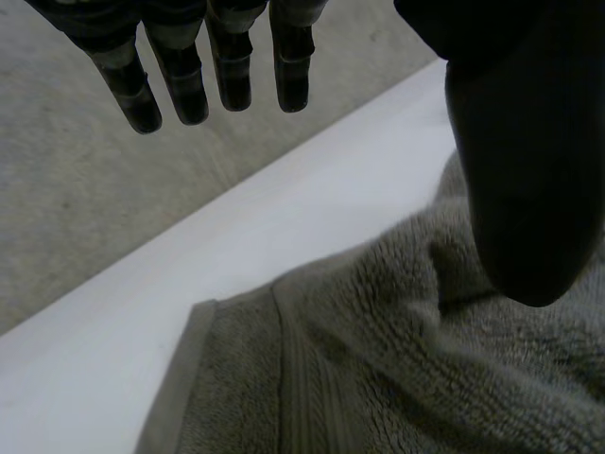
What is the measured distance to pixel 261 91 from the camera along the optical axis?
2.023 ft

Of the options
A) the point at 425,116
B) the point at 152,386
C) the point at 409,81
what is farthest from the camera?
the point at 409,81

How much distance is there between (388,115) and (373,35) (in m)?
0.21

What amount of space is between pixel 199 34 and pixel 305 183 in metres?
0.28

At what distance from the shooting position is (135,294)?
412 millimetres

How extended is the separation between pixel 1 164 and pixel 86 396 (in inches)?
12.72

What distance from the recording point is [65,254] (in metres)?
0.49

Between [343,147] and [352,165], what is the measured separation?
3.19 inches

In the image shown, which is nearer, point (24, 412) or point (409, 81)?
point (24, 412)

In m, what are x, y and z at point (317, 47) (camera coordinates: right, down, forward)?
(0.025, -0.328, 0.663)

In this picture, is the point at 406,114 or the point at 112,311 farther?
the point at 406,114

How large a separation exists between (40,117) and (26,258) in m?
0.18

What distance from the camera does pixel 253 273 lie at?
1.206ft

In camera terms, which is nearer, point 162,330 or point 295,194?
point 162,330

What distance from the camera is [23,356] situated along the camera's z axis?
15.24 inches

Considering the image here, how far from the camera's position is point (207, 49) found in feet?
1.82

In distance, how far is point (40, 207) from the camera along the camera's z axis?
1.545ft

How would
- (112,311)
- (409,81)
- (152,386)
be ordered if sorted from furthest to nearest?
(409,81), (112,311), (152,386)

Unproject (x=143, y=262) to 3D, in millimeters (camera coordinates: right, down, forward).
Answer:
(-210, 42, 486)

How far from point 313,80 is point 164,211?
0.35 meters

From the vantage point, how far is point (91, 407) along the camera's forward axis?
282 mm

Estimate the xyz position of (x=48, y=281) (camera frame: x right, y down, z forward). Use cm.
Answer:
(-33.7, 6.8, 48.7)

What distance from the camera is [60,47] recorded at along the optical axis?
0.46 meters
